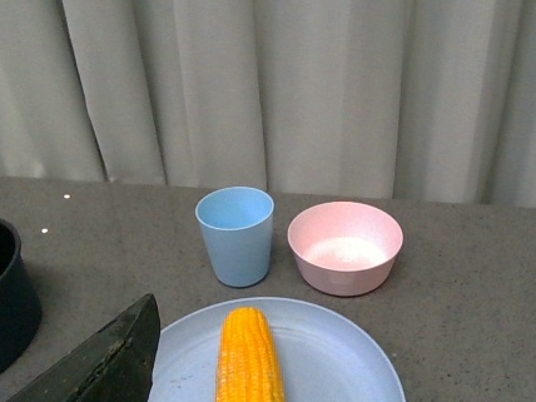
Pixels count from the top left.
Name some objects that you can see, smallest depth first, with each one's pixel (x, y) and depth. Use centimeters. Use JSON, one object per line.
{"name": "blue cup", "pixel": [236, 223], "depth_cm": 53.0}
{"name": "pink bowl", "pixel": [342, 248], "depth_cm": 56.2}

